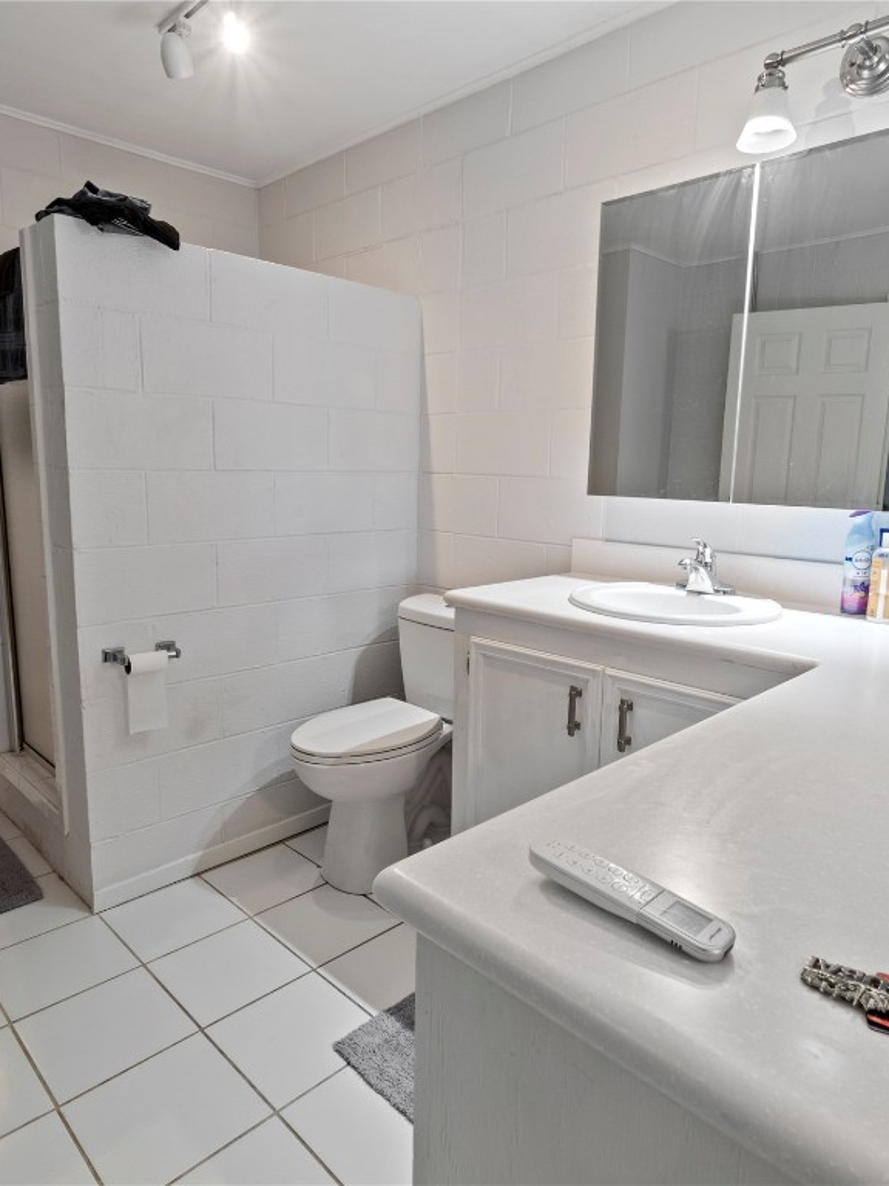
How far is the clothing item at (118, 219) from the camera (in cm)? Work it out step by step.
Edges: (35, 214), (181, 246)
Physical size ≈ 39.2 cm
Size in the image = √((181 − 35)² + (246 − 214)²) = 149 px
Focal length ≈ 740 px
Depth = focal length × physical size / size in the image = 740 × 39.2 / 149 = 194.7 cm
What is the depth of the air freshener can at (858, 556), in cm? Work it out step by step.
Edges: (863, 510), (854, 616)
Physical size ≈ 23.8 cm
Size in the image = √((863 − 854)² + (616 − 510)²) = 106 px
Depth = focal length × physical size / size in the image = 740 × 23.8 / 106 = 166.2 cm
